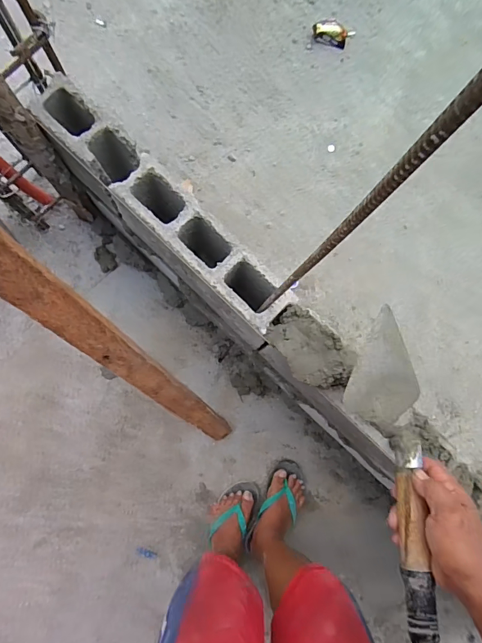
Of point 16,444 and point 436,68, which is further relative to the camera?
point 436,68

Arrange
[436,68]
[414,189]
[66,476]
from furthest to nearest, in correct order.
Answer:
[436,68]
[414,189]
[66,476]

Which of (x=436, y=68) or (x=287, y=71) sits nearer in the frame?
(x=287, y=71)

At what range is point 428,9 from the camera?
1476 millimetres

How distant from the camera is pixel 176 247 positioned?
724 mm

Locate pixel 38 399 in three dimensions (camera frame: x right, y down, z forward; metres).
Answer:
(-0.561, 0.218, 1.118)

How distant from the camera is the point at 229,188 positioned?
1.235m

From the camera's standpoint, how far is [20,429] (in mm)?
1105

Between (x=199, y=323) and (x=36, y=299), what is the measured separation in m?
0.682

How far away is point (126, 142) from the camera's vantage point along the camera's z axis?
760 millimetres

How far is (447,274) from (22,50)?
119.2 centimetres

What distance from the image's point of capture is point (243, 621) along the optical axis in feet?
1.792

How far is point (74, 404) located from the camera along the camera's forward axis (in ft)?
3.649

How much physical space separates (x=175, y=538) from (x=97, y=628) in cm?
29.9

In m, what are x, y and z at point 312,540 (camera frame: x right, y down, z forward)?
(0.196, 0.602, 1.098)

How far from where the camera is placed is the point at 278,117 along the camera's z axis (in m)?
1.281

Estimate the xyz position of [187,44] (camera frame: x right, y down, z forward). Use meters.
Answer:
(-0.166, -0.857, 1.300)

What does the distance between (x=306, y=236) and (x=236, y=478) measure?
736 millimetres

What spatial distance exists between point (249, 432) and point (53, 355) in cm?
58.5

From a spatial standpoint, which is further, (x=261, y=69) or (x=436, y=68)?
(x=436, y=68)

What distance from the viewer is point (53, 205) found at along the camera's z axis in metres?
1.148

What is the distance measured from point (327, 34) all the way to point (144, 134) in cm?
66.3

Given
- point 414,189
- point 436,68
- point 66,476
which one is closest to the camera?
point 66,476
